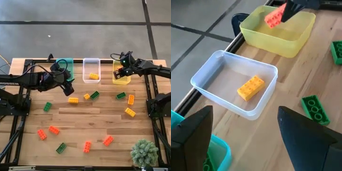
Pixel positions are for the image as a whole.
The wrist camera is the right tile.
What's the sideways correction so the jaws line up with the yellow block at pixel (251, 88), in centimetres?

Right by 3.0 centimetres.

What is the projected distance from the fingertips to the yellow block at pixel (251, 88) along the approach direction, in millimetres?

258 millimetres.

